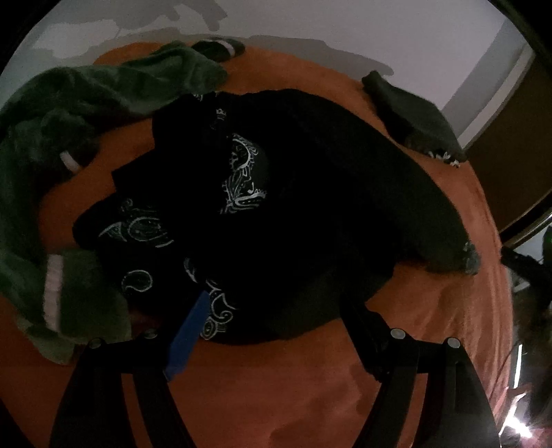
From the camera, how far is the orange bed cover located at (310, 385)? 16.9 cm.
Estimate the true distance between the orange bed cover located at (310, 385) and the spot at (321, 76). 66.4 cm.
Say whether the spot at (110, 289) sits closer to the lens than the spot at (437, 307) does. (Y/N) Y.
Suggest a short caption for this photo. Rumpled dark clothes on a bed
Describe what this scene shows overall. A crumpled black piece of fabric with white printed designs lies on an orange-brown surface that looks like a bed. Bunched-up dark green cloth is on the left, and a small dark folded item sits near the top right. The dark fingers of a gripper reach in from the bottom edge.
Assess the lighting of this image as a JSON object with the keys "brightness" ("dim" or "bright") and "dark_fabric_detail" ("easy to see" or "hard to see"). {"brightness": "dim", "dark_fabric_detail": "hard to see"}
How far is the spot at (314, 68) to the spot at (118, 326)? 72.8 cm.
